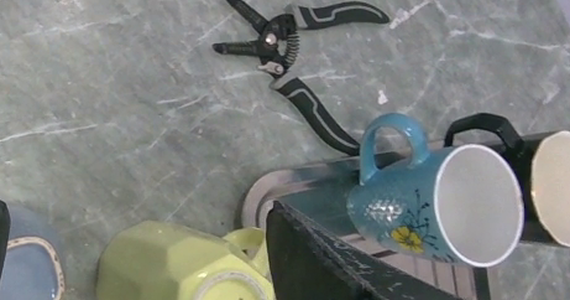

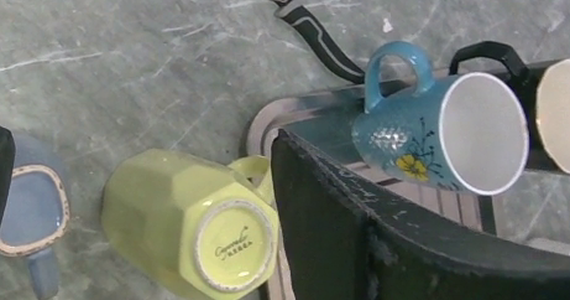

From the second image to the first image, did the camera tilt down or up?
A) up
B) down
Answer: A
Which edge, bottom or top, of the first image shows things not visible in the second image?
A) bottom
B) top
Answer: B
